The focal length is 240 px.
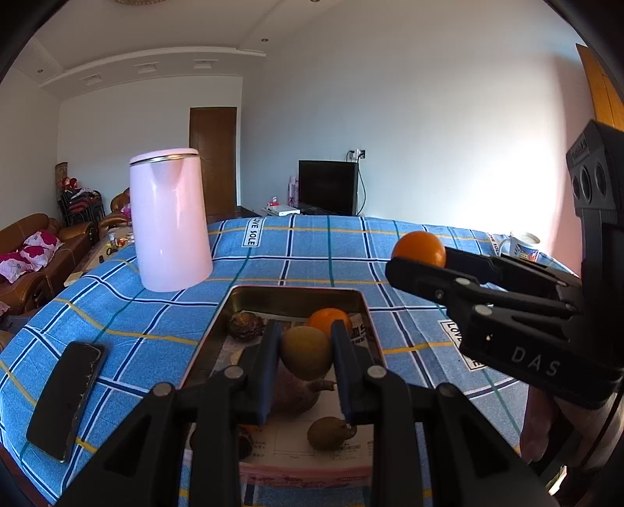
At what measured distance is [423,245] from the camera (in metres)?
0.127

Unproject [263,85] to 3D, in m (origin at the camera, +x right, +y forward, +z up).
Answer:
(-0.618, 2.765, 2.714)

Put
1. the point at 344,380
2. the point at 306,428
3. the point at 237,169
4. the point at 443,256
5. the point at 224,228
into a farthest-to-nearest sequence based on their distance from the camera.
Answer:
the point at 237,169, the point at 224,228, the point at 306,428, the point at 443,256, the point at 344,380

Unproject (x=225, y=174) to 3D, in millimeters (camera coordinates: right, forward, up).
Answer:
(-1499, 4058, 1731)

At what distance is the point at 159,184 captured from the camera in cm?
27.3

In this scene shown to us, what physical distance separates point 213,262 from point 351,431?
379 millimetres

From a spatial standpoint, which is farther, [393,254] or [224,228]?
[224,228]

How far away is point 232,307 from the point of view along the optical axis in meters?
0.265

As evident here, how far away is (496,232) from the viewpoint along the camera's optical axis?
3.277 feet

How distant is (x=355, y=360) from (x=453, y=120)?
1551mm

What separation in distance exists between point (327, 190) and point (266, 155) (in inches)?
67.07

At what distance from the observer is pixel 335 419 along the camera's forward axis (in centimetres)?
14.5

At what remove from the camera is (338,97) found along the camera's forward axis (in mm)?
1720

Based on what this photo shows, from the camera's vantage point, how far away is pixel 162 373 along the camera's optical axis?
0.185 meters

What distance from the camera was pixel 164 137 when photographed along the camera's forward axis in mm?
3088

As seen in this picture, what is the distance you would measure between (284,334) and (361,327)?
0.153 m

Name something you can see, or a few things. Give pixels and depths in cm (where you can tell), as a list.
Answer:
- printed mug [525, 246]
- small brown fruit [328, 433]: 13.5 cm
- pink kettle [170, 220]: 30.3 cm
- blue checked cloth [332, 250]: 46.3 cm
- brownish-green round fruit [306, 353]: 10.1 cm
- black phone [68, 394]

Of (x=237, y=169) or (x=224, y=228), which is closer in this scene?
(x=224, y=228)
